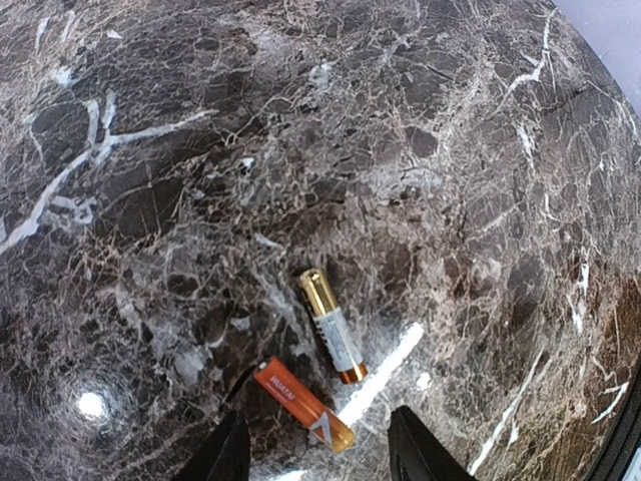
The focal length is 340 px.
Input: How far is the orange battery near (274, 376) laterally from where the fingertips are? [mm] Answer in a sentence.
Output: Laterally, the orange battery near (274, 376) lies away from the gripper tips by 15 mm to the left.
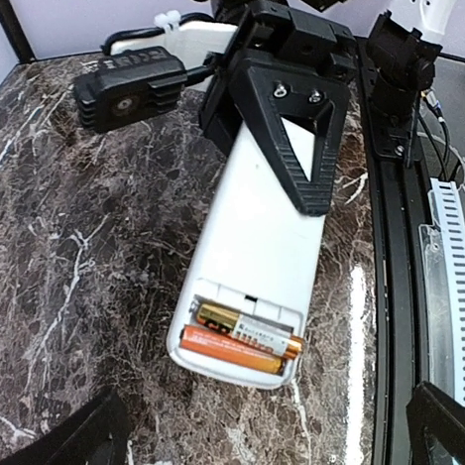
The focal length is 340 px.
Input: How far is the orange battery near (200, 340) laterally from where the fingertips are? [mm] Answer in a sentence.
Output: Laterally, the orange battery near (200, 340) lies away from the gripper tips by 25 mm to the left.
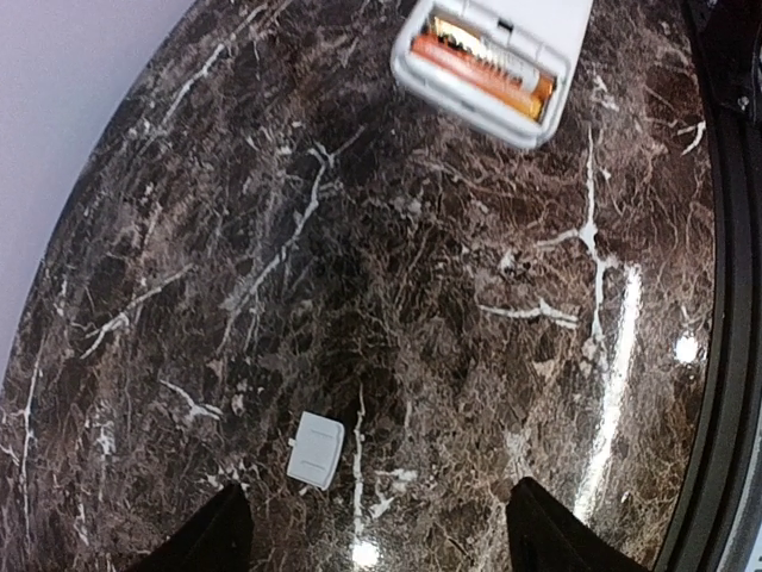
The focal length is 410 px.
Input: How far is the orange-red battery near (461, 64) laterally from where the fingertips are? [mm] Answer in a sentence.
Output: Laterally, the orange-red battery near (461, 64) lies away from the gripper tips by 23 mm to the right.
